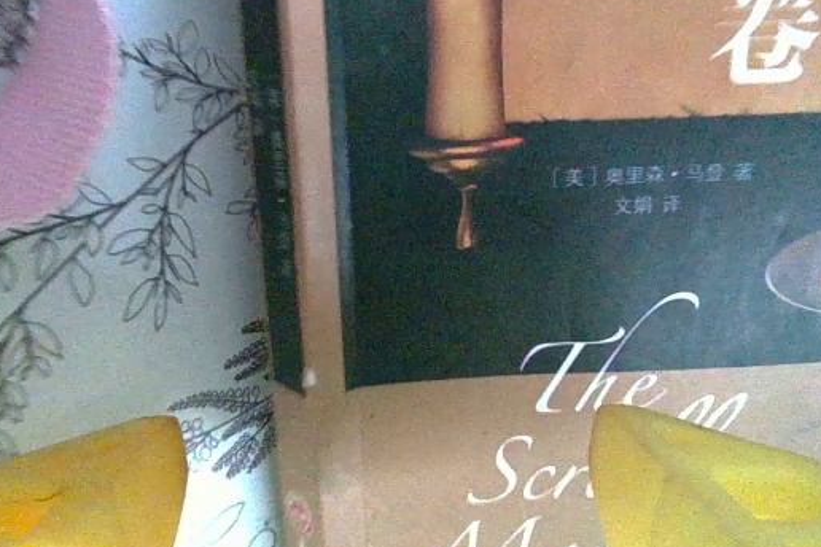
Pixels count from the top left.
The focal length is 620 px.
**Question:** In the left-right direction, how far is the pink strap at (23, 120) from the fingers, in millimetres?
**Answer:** left by 52 mm

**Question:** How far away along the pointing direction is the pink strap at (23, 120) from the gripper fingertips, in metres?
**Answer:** ~0.015 m

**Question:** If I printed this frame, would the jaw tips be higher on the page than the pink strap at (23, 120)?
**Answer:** no

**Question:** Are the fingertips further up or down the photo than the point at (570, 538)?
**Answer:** up

